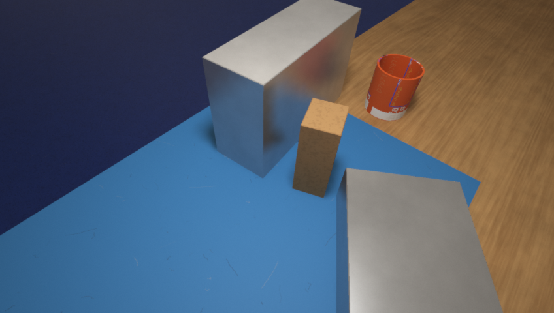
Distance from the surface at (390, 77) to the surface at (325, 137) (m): 0.202
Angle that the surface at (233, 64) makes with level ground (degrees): 0
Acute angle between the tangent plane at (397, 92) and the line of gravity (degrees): 1
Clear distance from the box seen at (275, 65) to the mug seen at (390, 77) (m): 0.043
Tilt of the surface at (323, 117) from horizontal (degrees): 0
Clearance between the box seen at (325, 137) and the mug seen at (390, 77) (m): 0.147
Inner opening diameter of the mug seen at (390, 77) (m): 0.066
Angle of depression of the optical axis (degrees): 49
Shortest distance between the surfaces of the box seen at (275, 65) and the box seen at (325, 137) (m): 0.028
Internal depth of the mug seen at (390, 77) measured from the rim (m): 0.074
